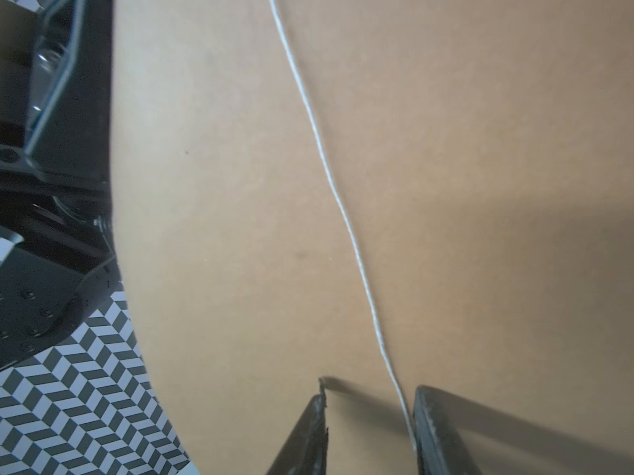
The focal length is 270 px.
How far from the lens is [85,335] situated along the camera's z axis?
536 mm

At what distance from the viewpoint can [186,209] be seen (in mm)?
98

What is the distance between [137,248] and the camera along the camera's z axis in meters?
0.112

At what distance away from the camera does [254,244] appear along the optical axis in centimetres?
9.1

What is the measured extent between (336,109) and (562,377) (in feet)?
0.303

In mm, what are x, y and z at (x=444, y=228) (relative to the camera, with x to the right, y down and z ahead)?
(34, -2, 68)

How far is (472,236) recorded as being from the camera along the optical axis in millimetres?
66

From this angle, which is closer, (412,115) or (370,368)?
(412,115)

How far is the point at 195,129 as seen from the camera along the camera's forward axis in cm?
8.7

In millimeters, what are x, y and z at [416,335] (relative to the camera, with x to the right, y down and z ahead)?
(31, 29, 80)

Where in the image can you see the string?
(341, 205)

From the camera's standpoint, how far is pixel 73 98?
0.100 metres

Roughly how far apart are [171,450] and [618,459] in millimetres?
802

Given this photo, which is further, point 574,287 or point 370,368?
point 370,368

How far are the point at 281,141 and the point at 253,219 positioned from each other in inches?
0.98

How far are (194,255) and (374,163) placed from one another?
0.235 feet

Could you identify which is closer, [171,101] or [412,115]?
[412,115]

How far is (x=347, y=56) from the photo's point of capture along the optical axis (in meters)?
0.066
